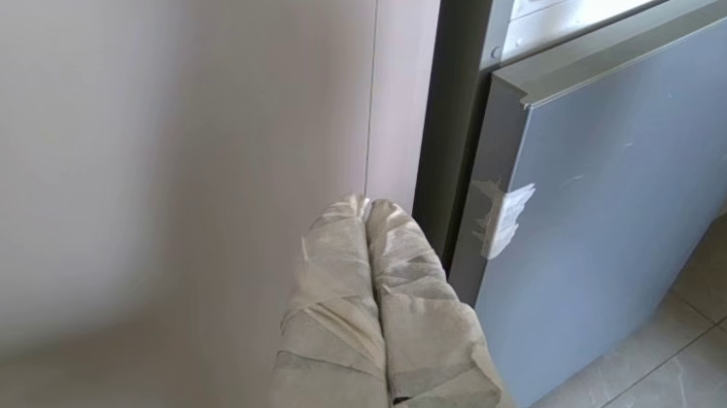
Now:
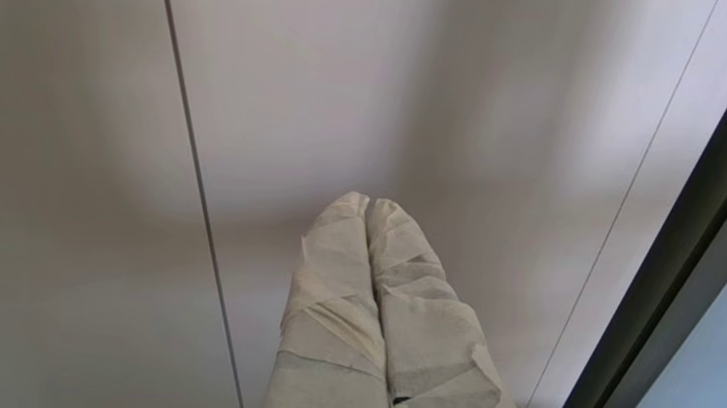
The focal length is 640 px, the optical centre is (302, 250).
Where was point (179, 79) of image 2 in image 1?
out of view
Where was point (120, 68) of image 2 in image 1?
out of view
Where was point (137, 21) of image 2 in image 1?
out of view
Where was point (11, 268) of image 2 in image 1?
out of view
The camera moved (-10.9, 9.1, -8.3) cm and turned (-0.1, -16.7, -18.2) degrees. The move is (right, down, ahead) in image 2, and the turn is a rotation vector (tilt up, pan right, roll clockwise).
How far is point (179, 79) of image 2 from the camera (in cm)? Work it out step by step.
In image 1: out of view, so can't triangulate
Depth ≈ 52.4 cm
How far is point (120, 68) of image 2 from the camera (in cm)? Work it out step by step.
In image 1: out of view, so can't triangulate
Depth ≈ 51.0 cm
